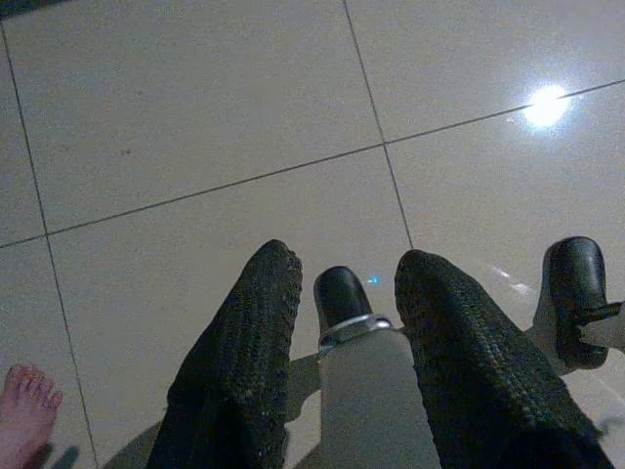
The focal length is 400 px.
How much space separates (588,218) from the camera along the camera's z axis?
1.966ft

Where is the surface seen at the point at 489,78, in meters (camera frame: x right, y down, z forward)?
(0.285, -0.257, 0.624)

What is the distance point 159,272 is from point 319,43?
1.493ft

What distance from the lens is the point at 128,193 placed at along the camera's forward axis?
65.0 centimetres

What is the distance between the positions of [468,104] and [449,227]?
0.201 m

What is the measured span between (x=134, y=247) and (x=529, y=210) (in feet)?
2.070

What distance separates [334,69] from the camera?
2.096ft

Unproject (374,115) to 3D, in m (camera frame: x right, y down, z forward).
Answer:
(0.101, -0.198, 0.631)

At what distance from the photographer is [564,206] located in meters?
0.603

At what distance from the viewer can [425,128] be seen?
0.624 meters

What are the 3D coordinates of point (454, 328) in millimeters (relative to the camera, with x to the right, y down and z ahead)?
(26, 16, 70)

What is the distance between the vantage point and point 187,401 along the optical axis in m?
0.061

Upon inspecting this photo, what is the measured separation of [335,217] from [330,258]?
2.57 inches

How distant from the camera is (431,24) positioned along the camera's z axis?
25.05 inches

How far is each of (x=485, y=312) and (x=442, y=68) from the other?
652mm

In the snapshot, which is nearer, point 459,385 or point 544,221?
point 459,385

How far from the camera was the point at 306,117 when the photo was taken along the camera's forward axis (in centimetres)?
63.7

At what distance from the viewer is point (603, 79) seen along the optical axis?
617 mm

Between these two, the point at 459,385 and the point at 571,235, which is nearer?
the point at 459,385

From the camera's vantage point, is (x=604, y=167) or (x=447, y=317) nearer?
(x=447, y=317)

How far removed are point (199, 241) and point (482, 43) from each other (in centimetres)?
55.8
